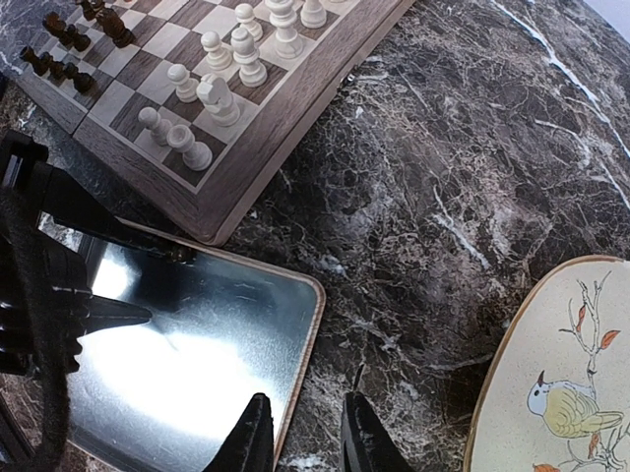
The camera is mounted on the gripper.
Sighting down the gripper, is the board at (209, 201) within 1 in of that line? Write 1 for yes and 0 for no. -> 0
How far ahead along the tool axis is the board from the TCP? -> 4.3 in
Sideways distance, fingertips to the dark pawn at (84, 81)? -> left 6.7 in
Relative to the claw's center line in the wrist camera, how far up or down is the dark pawn at (84, 81)? -> up 4.3 in
How far ahead, along the approach direction, is the dark pawn at (84, 81) from the gripper fingers? -> 6.6 in
